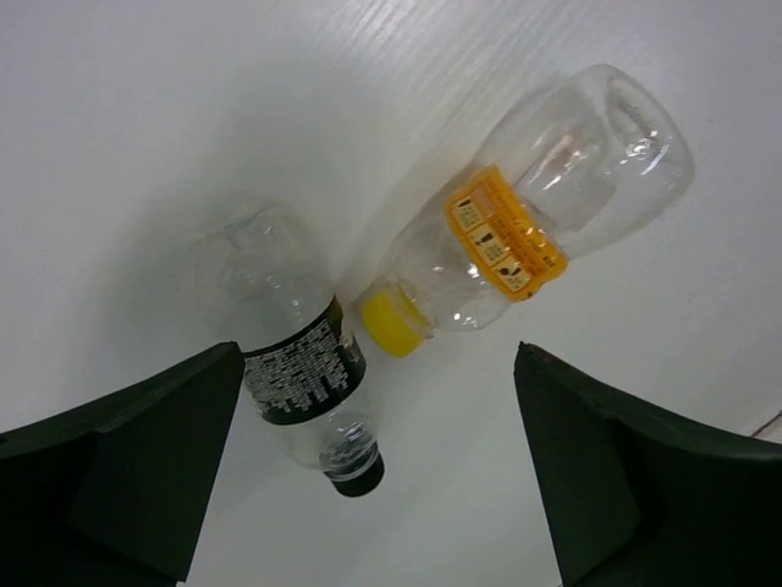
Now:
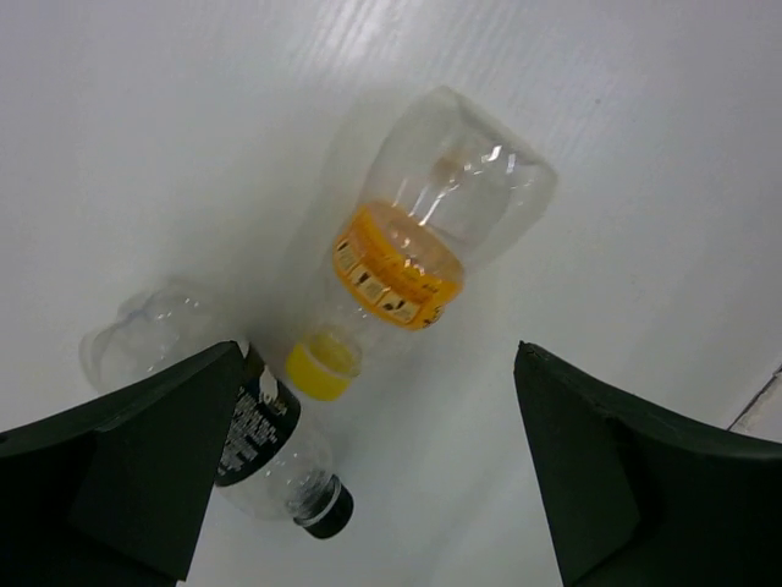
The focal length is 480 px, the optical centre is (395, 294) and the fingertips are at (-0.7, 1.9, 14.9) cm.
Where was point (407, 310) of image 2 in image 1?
[519, 278]
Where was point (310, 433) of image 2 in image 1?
[373, 387]
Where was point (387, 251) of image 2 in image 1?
[519, 215]
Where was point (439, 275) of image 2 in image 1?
[556, 250]
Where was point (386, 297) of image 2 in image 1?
[505, 262]
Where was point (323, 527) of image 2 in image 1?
[350, 487]
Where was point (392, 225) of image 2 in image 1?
[514, 193]
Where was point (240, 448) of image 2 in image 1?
[313, 387]
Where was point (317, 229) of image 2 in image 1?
[422, 182]
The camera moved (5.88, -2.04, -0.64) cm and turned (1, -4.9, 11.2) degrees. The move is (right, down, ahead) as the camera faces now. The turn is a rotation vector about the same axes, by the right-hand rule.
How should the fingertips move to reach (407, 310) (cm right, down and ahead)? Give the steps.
Match in image 1: (519, 278)
Lens distortion: small
Corrected for the turn = (519, 278) rotated by (-1, 4.9, -11.2) degrees = (559, 258)
Disparity in x = 559 - 407 = 152 px
Pixels from centre = 559 - 395 = 164 px
Depth = (focal length * move right - pixels from centre * move ahead) / disparity = (480 * 5.88 - 164 * (-0.64)) / 152 = (2822.4 - (-104.96)) / 152 = 2927.36 / 152 = 19.3 cm
Right of the camera = (x - centre x) * depth / focal length = (407 - 395) * 19.3 / 480 = 0.5 cm
Down from the camera = (y - centre y) * depth / focal length = (310 - 294) * 19.3 / 480 = 0.6 cm
From the fingertips = (right, down, depth) - fingertips = (0.5, 0.6, 19.3) - (-0.7, 1.9, 14.9) = (1.2, -1.3, 4.4) cm
Would closing now pinch that exact spot? no
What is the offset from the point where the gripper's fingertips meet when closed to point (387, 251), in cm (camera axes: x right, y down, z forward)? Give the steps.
Match in image 1: (519, 215)
Lens distortion: small
Corrected for the turn = (519, 215) rotated by (-1, 4.9, -11.2) degrees = (546, 195)
Disparity in x = 546 - 387 = 159 px
Pixels from centre = 546 - 395 = 151 px
Depth = (focal length * move right - pixels from centre * move ahead) / disparity = (480 * 5.88 - 151 * (-0.64)) / 159 = (2822.4 - (-96.64)) / 159 = 2919.04 / 159 = 18.4 cm
Right of the camera = (x - centre x) * depth / focal length = (387 - 395) * 18.4 / 480 = -0.3 cm
Down from the camera = (y - centre y) * depth / focal length = (251 - 294) * 18.4 / 480 = -1.6 cm
From the fingertips = (right, down, depth) - fingertips = (-0.3, -1.6, 18.4) - (-0.7, 1.9, 14.9) = (0.4, -3.5, 3.5) cm
Would closing now pinch that exact spot? no
